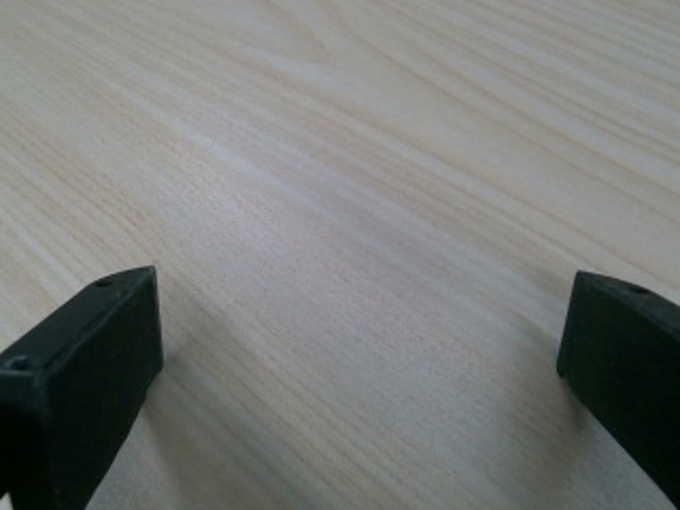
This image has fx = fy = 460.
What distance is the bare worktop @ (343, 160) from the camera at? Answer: 12.7 cm
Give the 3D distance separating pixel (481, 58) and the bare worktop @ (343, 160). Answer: 6.1 cm
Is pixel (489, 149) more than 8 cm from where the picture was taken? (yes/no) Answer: yes
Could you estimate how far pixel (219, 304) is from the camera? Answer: 10.6 cm
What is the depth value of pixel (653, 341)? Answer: 7.1 cm
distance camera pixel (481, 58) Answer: 14.8 cm
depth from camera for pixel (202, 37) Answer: 14.9 cm
